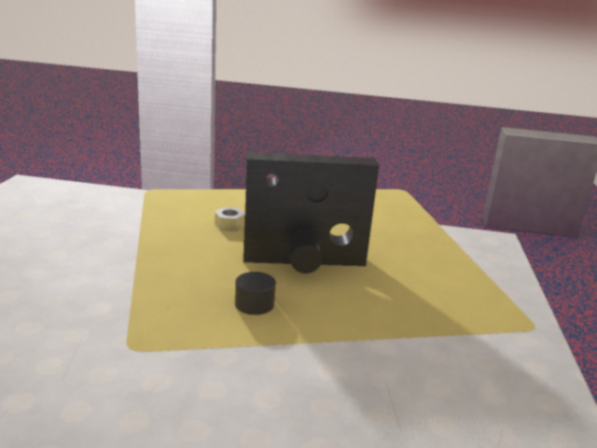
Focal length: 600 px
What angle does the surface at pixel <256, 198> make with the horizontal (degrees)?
90
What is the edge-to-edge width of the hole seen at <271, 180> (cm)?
1.4
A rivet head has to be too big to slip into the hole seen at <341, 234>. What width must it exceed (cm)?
2.5
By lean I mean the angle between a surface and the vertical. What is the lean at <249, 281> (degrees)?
90
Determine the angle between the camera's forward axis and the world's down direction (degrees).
66
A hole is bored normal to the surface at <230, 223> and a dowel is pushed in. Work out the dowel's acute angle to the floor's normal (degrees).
89
